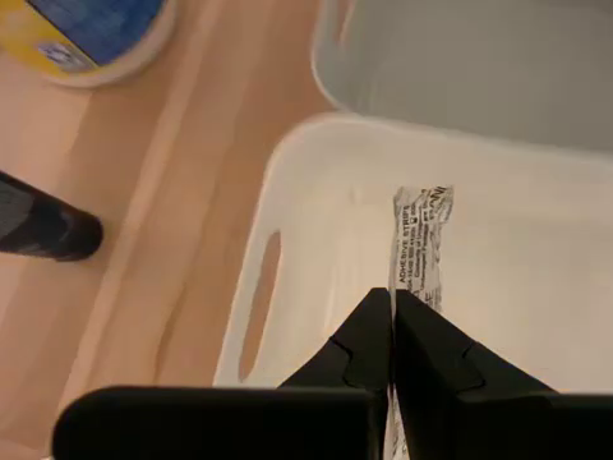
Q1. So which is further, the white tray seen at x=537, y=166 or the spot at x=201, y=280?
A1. spot at x=201, y=280

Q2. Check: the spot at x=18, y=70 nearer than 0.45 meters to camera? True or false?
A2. true

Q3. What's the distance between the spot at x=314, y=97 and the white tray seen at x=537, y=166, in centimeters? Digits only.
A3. 13.9

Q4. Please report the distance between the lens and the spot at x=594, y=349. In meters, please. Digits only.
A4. 0.179

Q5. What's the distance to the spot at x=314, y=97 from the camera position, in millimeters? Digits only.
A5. 239

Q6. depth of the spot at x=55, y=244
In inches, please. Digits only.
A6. 8.5

